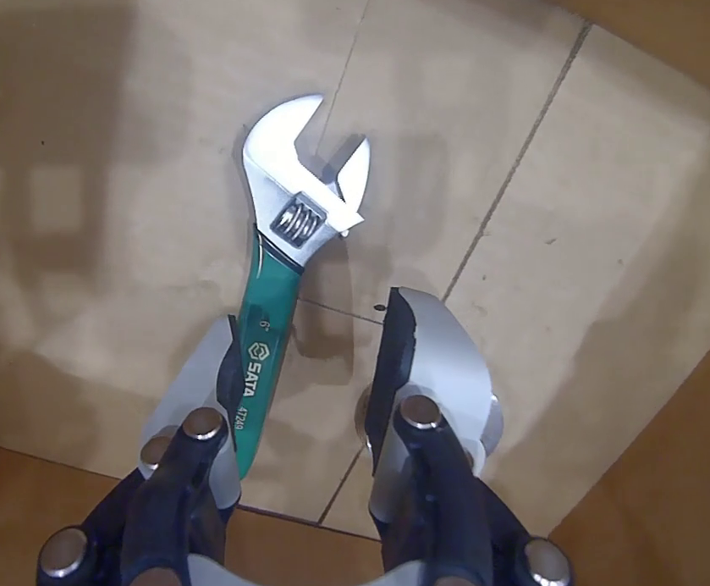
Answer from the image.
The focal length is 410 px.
Estimate depth: the green-handled wrench located at (284, 232). Reply in plain English.
=> Approximately 13.1 cm.
Estimate depth: point (222, 577). Reply in plain English.
=> Approximately 5.6 cm.
Estimate depth: point (459, 268). Reply in plain English.
=> Approximately 15.0 cm.
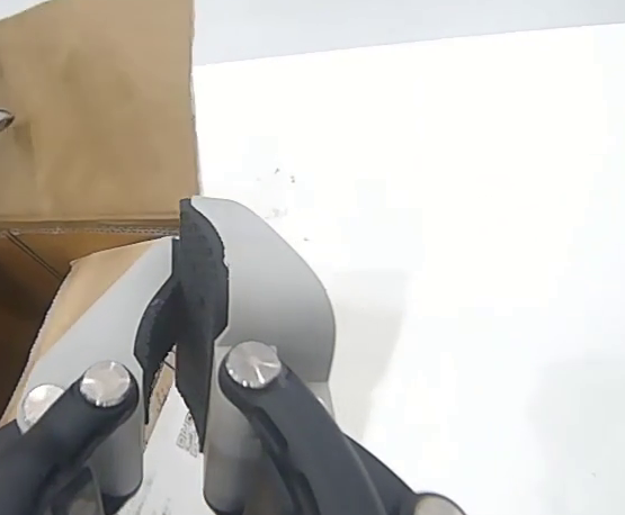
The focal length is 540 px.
Estimate depth: the box located at (94, 104). Reply in plain English.
=> Approximately 24.3 cm.
Estimate depth: point (390, 300). Reply in plain English.
=> Approximately 37.3 cm.
Estimate depth: point (98, 144). Reply in plain English.
=> Approximately 24.7 cm.
